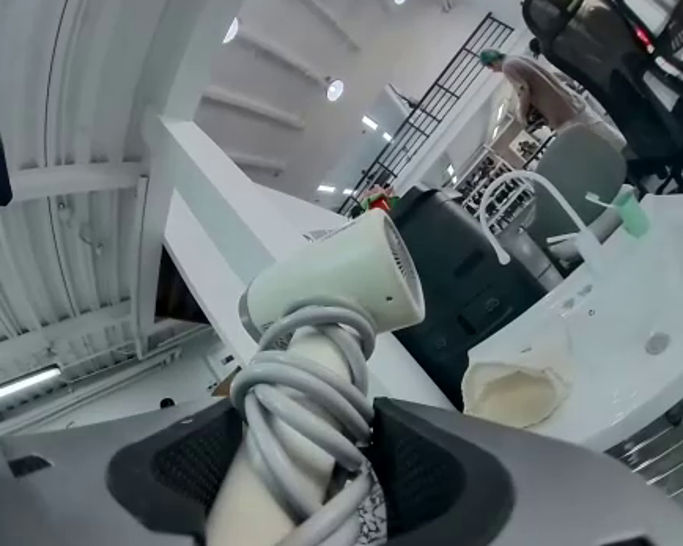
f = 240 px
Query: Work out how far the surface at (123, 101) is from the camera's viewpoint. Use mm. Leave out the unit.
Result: 941
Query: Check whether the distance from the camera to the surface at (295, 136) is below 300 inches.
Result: yes
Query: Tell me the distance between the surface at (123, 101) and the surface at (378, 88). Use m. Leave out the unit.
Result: 6.13
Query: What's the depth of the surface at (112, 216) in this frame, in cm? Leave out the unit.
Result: 139
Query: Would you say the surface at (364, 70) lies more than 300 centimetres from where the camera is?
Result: yes
